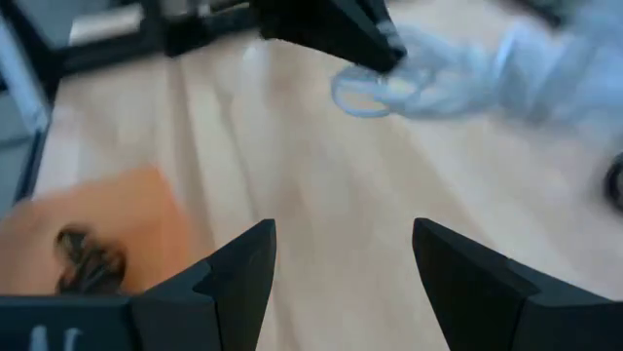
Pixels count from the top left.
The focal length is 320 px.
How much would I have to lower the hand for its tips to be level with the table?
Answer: The drop is 16.1 centimeters.
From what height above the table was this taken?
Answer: The camera is at 26.1 centimeters.
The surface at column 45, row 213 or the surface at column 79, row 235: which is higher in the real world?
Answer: It's the surface at column 45, row 213.
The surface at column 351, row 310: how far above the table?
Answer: It's 0.0 centimeters up.
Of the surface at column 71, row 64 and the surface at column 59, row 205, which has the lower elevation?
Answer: The surface at column 71, row 64 is lower.
